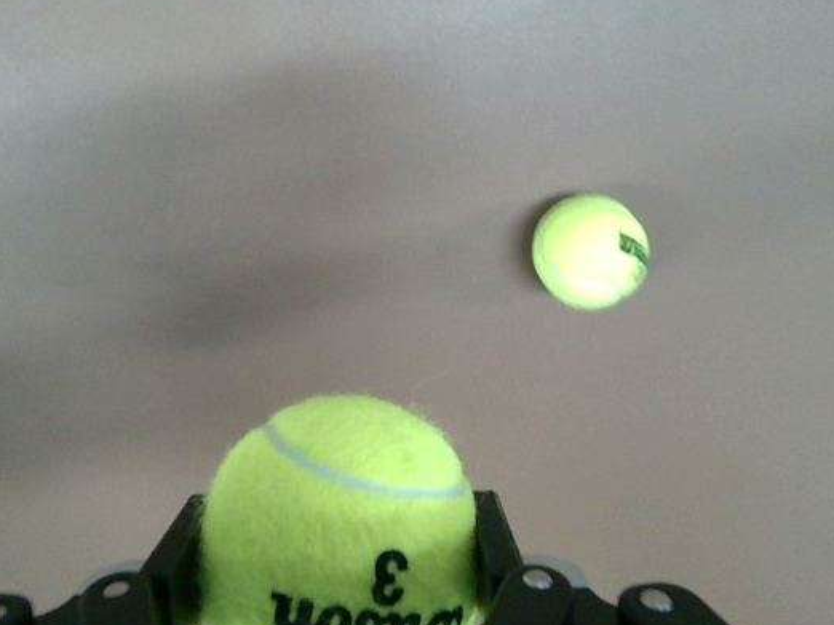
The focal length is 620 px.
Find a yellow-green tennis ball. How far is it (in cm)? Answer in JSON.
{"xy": [339, 533], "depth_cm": 11.4}
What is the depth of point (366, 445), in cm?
12.7
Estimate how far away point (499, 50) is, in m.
0.369
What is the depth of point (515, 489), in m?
0.491
